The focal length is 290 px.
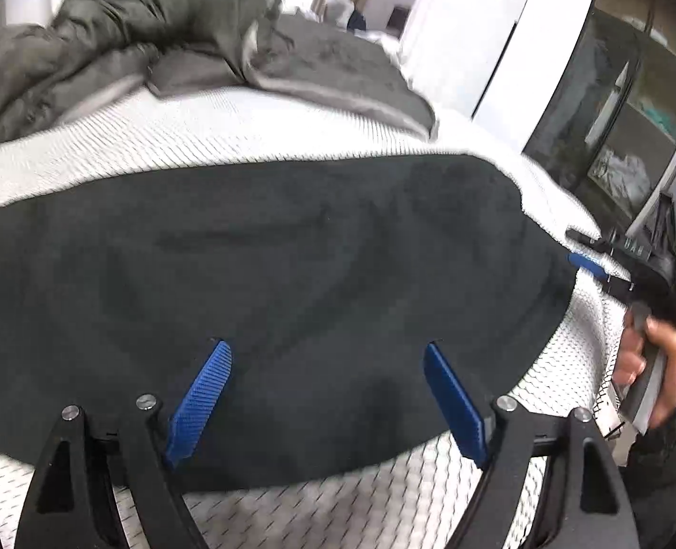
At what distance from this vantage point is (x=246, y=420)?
0.143m

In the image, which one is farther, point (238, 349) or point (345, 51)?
point (345, 51)

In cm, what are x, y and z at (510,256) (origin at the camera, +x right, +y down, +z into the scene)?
(20.6, -2.0, 30.8)

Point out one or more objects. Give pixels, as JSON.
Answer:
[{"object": "bed", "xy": [335, 526]}]

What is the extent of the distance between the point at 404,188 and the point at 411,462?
0.938 ft

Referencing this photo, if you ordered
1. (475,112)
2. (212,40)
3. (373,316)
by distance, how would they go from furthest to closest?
(475,112) > (212,40) > (373,316)

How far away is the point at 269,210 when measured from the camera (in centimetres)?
24.7

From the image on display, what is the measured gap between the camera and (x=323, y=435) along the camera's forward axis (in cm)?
15.3

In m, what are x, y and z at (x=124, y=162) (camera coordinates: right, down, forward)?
(-0.267, -0.139, 0.277)

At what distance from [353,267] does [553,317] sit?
0.249m

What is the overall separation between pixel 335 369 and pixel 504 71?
2.750 metres

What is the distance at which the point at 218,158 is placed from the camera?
13.29 inches

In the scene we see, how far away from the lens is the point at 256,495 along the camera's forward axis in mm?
121

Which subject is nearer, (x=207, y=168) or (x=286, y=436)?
(x=286, y=436)

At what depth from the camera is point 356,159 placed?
352 millimetres

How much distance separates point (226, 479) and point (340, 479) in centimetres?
6.5

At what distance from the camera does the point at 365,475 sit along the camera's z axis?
5.80 inches

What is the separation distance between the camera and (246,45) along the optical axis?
19.66 inches
